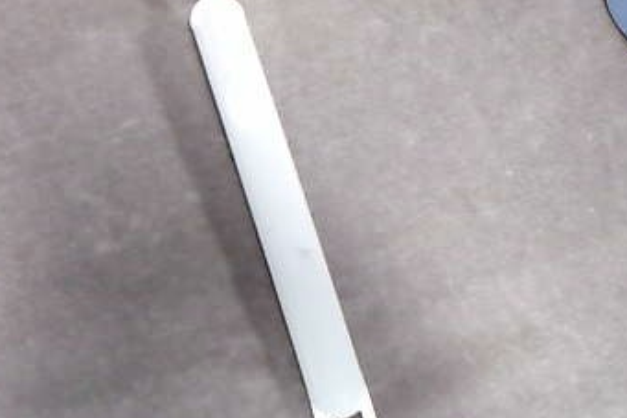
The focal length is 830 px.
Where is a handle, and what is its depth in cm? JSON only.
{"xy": [243, 98], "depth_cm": 29.0}
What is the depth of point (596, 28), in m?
0.35
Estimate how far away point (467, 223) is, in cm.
30.8
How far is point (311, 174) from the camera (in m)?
0.30
